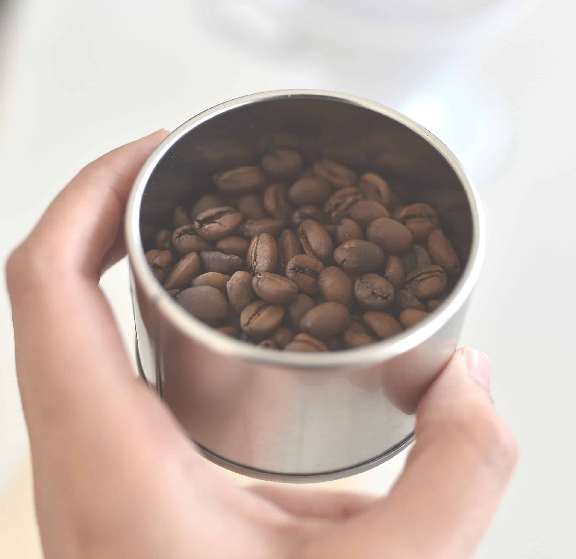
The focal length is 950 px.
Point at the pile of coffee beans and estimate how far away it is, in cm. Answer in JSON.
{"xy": [305, 255], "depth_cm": 21.8}
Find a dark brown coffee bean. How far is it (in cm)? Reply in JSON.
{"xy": [239, 180], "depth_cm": 23.0}
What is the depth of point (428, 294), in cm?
21.0
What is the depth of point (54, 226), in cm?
18.9
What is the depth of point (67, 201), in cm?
19.4
